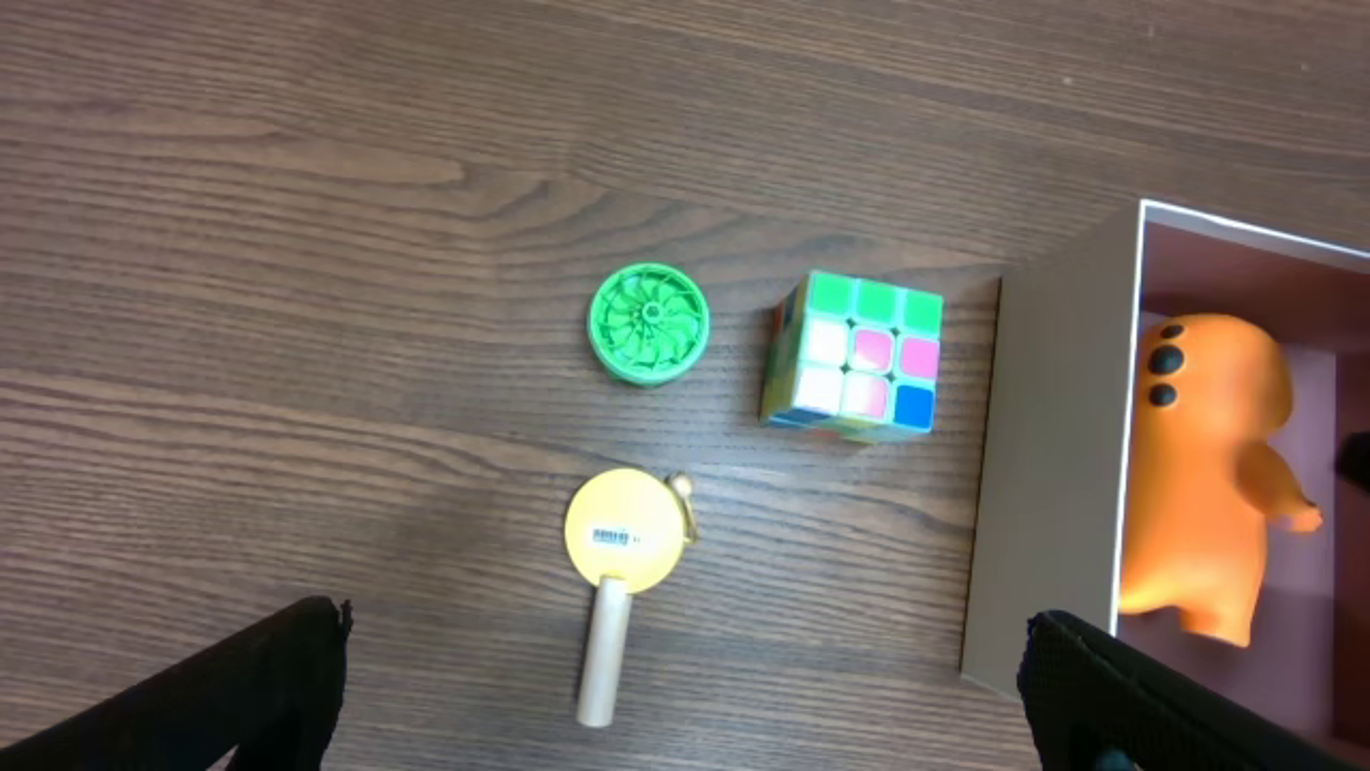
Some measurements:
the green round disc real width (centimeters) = 5.1
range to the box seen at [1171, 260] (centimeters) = 28.7
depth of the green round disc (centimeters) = 29.5
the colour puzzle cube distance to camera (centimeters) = 27.0
